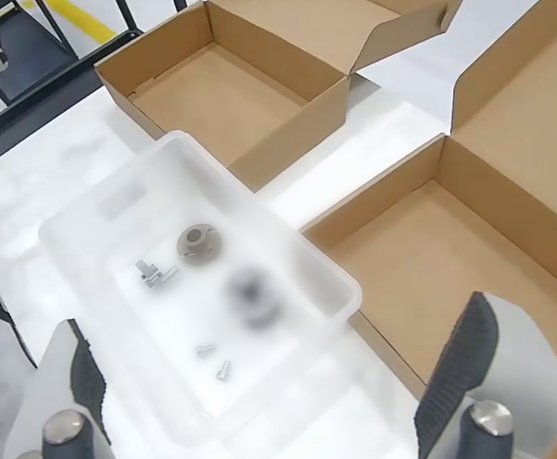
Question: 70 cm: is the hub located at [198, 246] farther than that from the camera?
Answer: no

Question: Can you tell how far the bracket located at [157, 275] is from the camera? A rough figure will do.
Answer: 45 cm, roughly.

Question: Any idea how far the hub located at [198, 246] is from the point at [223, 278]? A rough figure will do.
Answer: 5 cm or so.

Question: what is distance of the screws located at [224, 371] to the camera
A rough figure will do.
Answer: Maybe 38 cm.

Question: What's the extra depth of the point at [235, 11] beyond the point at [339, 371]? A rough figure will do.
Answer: Approximately 27 cm.

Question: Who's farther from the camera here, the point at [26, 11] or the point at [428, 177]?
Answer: I'd go with the point at [26, 11].

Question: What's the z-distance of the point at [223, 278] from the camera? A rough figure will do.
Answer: Close to 45 cm.

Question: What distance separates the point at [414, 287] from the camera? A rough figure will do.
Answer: Its depth is about 40 cm.

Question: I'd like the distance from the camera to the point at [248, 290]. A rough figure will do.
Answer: Close to 40 cm.

